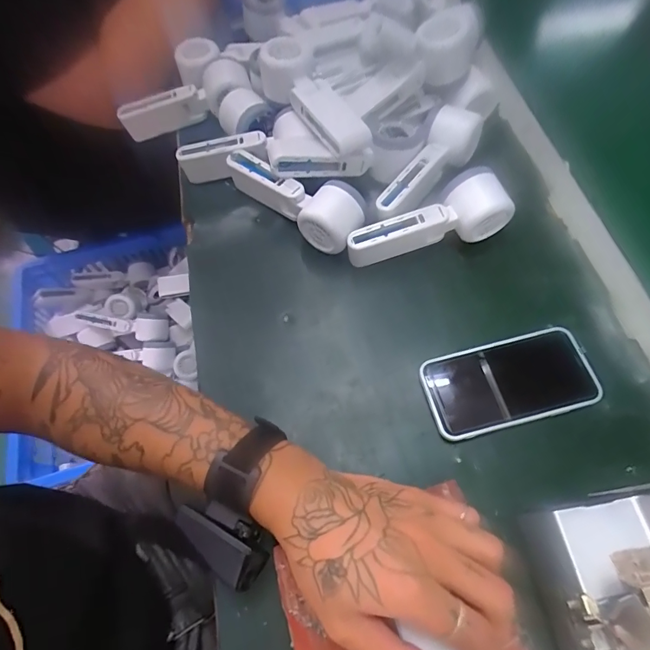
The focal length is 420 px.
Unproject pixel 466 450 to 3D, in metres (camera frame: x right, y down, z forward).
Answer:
(0.120, 0.106, 0.354)

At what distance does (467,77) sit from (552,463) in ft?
1.313

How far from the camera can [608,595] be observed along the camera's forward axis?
241 millimetres

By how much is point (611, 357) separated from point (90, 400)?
43.0cm

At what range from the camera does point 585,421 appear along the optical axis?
13.89 inches

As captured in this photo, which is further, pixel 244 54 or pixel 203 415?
pixel 244 54

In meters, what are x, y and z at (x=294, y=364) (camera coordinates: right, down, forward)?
(-0.028, 0.037, 0.392)

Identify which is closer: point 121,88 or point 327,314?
point 327,314

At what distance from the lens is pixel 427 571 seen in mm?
236

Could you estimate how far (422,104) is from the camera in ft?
1.474

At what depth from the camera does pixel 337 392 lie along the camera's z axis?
0.380 meters

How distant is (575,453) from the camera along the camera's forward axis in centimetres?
34.4

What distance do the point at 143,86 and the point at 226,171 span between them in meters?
0.145

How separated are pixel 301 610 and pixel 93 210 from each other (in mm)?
724

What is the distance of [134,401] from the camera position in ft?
0.996

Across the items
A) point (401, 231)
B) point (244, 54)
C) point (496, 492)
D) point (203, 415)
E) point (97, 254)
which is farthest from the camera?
point (97, 254)

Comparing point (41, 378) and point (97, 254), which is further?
point (97, 254)

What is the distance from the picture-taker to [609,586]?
9.56 inches

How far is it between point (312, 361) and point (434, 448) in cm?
13.2

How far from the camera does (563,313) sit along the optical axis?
39.1 cm

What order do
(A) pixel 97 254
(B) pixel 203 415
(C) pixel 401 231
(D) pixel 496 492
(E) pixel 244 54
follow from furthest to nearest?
(A) pixel 97 254 > (E) pixel 244 54 > (C) pixel 401 231 > (D) pixel 496 492 > (B) pixel 203 415

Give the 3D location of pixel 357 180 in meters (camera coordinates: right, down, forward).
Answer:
(0.035, -0.155, 0.451)

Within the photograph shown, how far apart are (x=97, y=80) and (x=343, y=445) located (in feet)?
1.649
